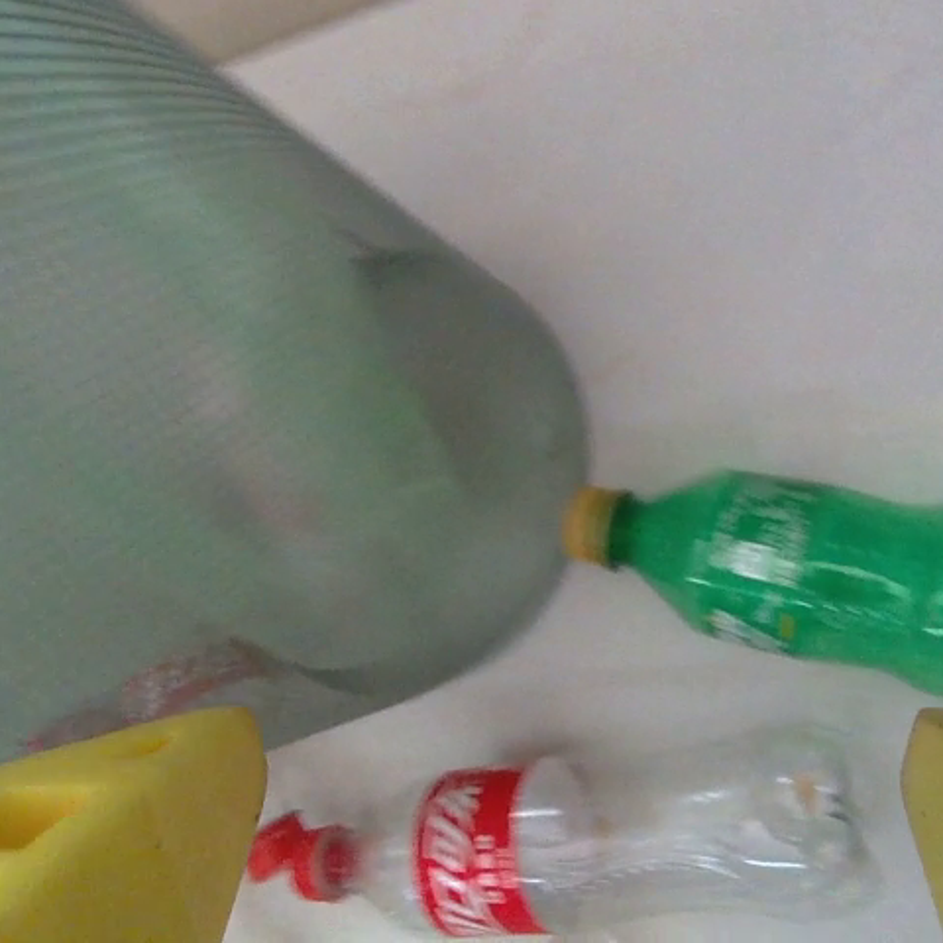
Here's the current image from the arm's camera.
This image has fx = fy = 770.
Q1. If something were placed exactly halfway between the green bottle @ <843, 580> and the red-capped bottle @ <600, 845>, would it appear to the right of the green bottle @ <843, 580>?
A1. no

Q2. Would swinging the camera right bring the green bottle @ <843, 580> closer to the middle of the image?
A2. yes

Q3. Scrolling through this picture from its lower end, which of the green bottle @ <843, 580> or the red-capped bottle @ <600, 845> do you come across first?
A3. the red-capped bottle

